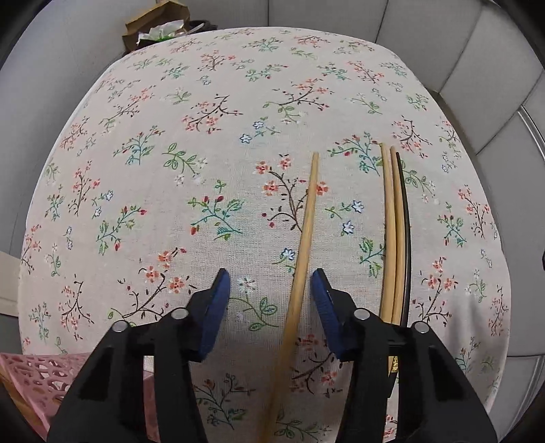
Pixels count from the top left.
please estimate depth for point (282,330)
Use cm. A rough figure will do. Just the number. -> 11
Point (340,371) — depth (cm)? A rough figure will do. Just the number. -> 10
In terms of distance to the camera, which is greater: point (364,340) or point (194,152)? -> point (194,152)
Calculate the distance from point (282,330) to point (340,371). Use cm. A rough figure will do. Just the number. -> 5
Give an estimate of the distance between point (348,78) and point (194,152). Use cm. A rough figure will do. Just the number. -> 20
